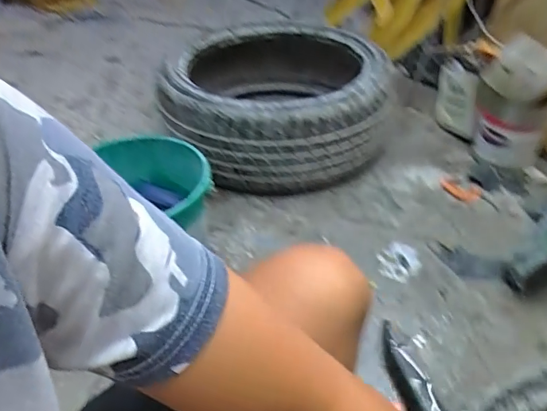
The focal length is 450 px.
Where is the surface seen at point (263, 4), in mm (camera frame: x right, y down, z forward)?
(-49, -974, 2205)

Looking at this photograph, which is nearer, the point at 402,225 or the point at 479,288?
the point at 479,288

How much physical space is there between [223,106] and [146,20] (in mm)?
1395

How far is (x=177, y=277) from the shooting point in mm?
214

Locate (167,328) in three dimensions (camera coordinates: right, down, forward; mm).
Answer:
(-49, 56, 208)

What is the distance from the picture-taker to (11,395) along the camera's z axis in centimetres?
18.3

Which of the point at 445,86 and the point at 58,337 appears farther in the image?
the point at 445,86

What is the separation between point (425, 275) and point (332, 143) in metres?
0.369

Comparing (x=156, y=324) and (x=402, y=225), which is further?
(x=402, y=225)

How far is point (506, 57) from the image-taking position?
3.836 ft

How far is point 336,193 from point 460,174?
0.358 m

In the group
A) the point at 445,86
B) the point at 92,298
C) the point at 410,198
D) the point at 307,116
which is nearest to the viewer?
the point at 92,298

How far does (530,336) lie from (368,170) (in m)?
0.564

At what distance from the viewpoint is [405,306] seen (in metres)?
0.928

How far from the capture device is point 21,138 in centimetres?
18.1

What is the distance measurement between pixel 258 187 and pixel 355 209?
25.0 centimetres

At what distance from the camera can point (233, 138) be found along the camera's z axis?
1059mm

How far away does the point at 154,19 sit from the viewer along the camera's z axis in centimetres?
215.2

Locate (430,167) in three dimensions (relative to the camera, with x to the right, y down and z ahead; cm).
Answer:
(43.8, -10.5, 126.8)

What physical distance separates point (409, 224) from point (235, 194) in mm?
425

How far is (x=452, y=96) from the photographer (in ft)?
4.475

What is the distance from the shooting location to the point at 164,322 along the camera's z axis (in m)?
0.208

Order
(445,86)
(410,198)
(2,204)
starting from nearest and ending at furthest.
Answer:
(2,204)
(410,198)
(445,86)
